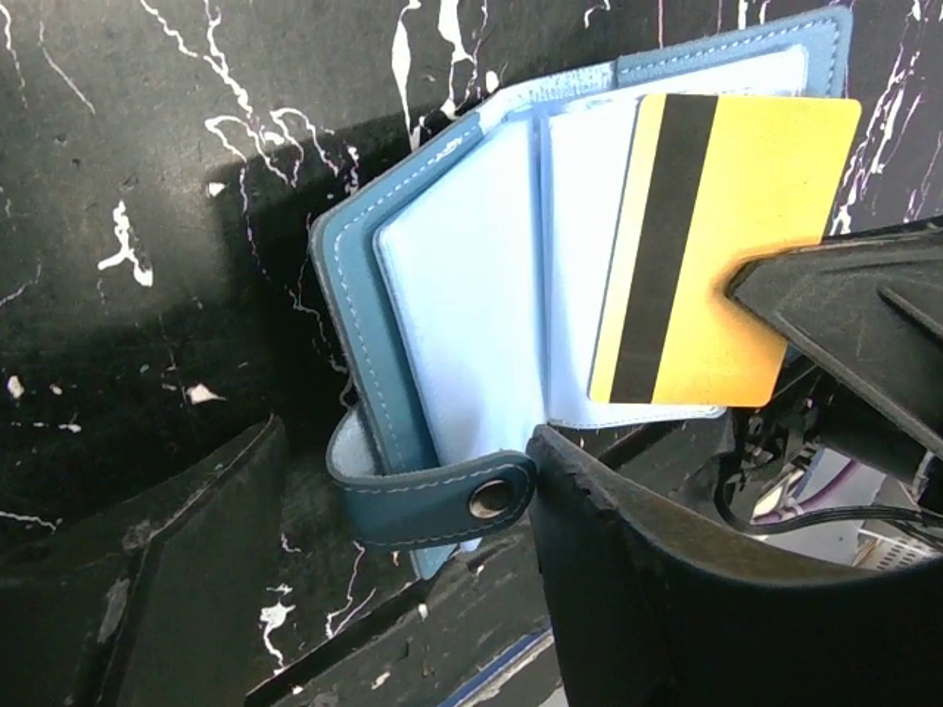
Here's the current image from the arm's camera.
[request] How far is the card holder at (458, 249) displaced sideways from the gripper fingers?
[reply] Estimate: 0.013 m right.
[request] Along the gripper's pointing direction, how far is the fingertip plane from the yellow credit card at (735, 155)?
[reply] 0.056 m or so.
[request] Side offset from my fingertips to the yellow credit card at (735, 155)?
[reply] Roughly 0.082 m right for the yellow credit card at (735, 155).
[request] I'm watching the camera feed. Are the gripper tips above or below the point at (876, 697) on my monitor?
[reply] In the picture, the gripper tips are above the point at (876, 697).
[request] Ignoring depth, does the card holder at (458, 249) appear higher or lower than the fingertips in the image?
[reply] The card holder at (458, 249) is higher in the image.
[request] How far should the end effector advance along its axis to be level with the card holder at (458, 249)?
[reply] I'd say 0.025 m.
